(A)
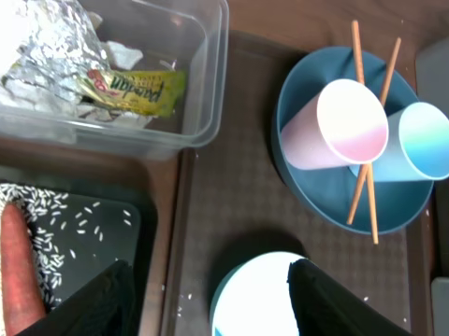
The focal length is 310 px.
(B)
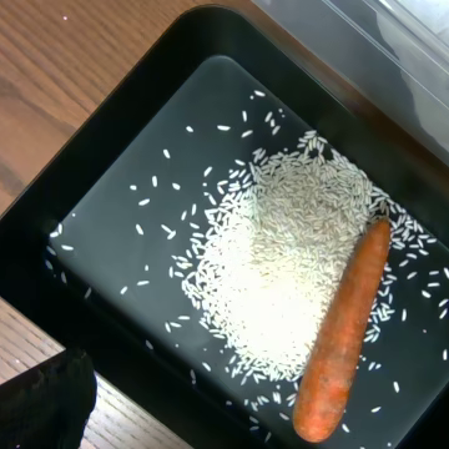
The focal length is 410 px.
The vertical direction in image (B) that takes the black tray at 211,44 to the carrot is down.
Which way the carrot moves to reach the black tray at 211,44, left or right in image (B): left.
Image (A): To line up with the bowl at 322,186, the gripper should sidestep right.
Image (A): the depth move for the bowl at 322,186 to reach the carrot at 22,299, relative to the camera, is closer
